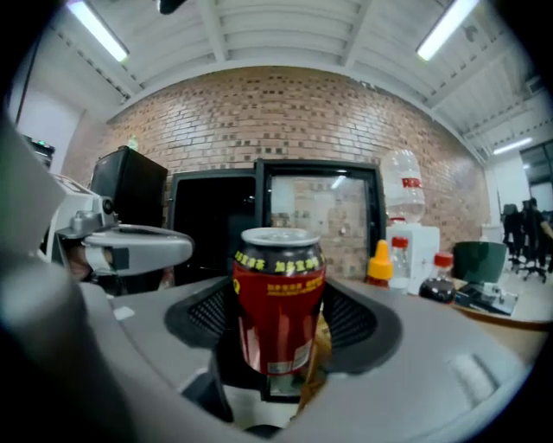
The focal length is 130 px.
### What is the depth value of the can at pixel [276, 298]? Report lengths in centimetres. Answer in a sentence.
The distance between the camera and the can at pixel [276, 298] comes out to 6 cm.

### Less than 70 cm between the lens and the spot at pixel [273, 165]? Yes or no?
Yes.

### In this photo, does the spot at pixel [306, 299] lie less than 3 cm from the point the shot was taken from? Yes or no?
No.

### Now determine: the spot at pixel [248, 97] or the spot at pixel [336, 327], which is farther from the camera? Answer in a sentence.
Comparing the spot at pixel [248, 97] with the spot at pixel [336, 327], the object at greater depth is the spot at pixel [248, 97].

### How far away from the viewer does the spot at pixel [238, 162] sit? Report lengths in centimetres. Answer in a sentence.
The spot at pixel [238, 162] is at a depth of 81 cm.

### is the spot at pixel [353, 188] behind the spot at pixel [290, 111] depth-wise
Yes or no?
No.

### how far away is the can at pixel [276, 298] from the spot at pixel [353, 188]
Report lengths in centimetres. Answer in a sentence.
The spot at pixel [353, 188] and the can at pixel [276, 298] sit about 40 cm from each other.

